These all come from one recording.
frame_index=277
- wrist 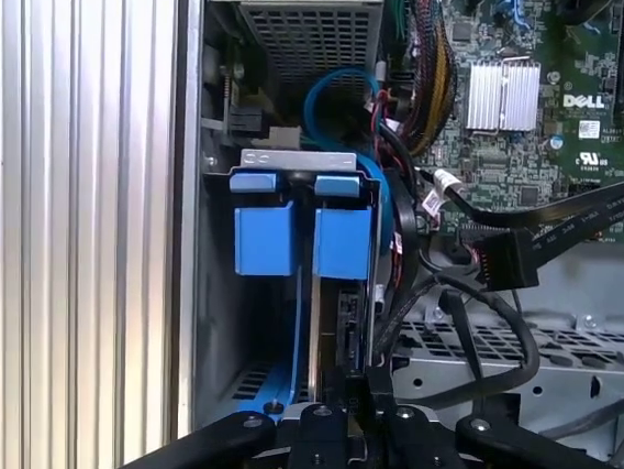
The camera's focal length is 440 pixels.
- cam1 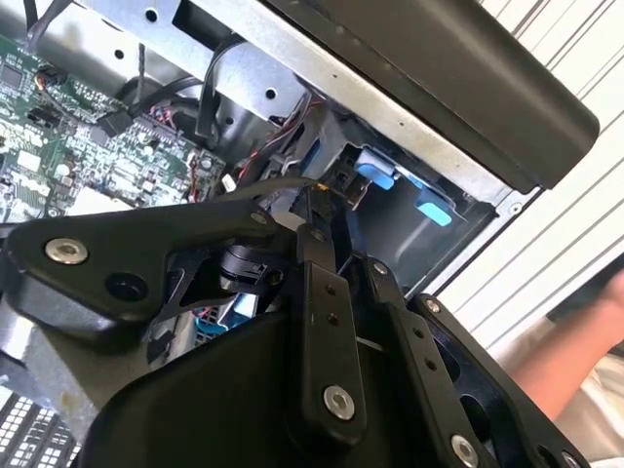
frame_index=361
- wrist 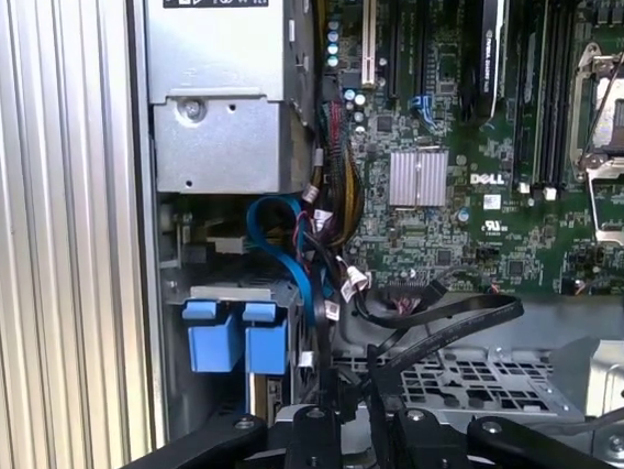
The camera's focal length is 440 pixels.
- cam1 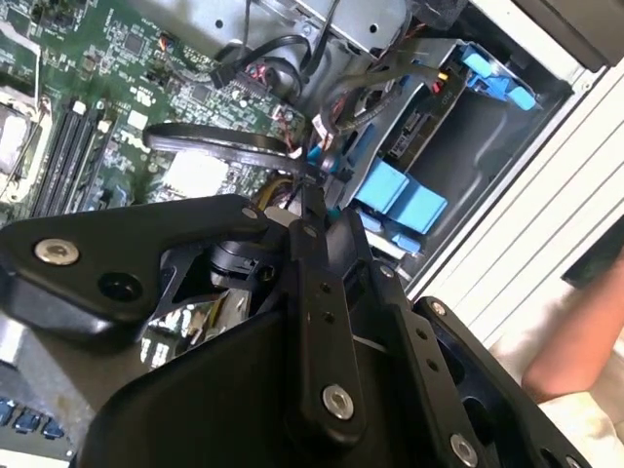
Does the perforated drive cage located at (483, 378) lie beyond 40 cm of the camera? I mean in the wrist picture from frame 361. no
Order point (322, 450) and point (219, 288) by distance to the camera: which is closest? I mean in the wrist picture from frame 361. point (322, 450)
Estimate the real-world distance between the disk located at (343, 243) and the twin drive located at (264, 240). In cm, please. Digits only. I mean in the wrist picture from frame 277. 3.0
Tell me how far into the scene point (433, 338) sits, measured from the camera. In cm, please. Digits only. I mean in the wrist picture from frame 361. 20.6
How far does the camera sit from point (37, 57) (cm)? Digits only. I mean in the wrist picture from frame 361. 38.8
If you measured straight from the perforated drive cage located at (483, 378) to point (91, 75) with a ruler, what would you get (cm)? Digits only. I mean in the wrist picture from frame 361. 41.7
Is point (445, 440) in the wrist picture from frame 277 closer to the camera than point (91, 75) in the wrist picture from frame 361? yes
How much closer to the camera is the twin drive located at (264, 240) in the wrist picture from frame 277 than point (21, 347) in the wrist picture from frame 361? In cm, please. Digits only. 25.3
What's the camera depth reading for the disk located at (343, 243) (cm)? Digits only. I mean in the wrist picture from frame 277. 16.5
